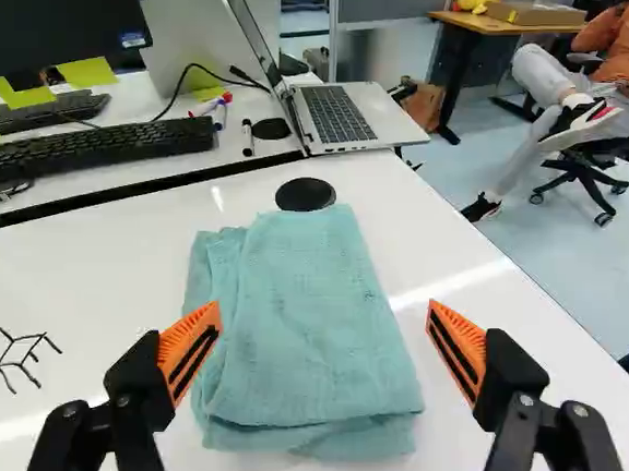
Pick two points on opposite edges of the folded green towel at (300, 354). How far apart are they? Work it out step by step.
True size ≈ 26.1 cm
Edge pixels: (282, 210), (314, 458)
Size in the image = √((314 - 282)² + (458 - 210)²) = 250 px
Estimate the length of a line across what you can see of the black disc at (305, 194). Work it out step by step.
True size ≈ 9.0 cm
Edge pixels: (275, 194), (335, 194)
Size in the image = 335 - 275 = 60 px
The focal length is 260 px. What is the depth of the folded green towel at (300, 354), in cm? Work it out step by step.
Depth = focal length × true size / size in the image = 260 × 26.1 / 250 = 27.1 cm
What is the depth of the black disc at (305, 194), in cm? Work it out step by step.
Depth = focal length × true size / size in the image = 260 × 9.0 / 60 = 39.0 cm
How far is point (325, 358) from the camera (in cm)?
22.2
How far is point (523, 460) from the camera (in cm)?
8.4
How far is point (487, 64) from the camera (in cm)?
223.4
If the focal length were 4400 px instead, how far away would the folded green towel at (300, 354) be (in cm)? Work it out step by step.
Depth = focal length × true size / size in the image = 4400 × 26.1 / 250 = 459.4 cm
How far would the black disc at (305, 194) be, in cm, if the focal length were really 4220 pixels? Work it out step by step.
Depth = focal length × true size / size in the image = 4220 × 9.0 / 60 = 633.0 cm
